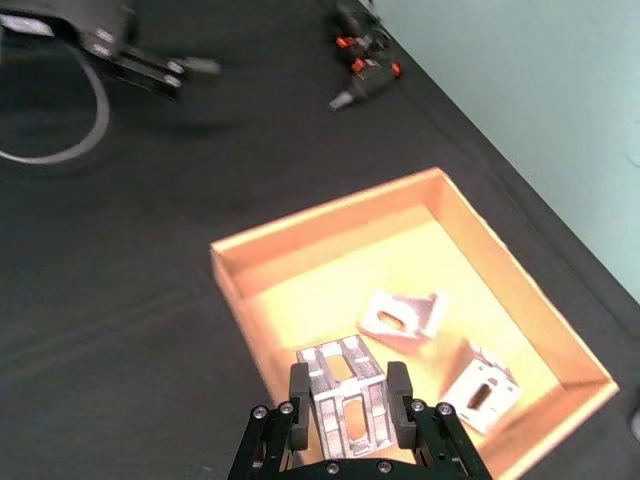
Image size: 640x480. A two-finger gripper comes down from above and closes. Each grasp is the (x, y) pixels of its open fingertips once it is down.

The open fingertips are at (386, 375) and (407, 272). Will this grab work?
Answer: Yes

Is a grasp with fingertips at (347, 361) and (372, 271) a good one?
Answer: No

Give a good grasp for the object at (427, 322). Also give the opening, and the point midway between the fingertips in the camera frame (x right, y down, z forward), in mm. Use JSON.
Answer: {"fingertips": [[386, 368], [425, 284]], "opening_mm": 74, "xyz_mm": [63, 58, 278]}

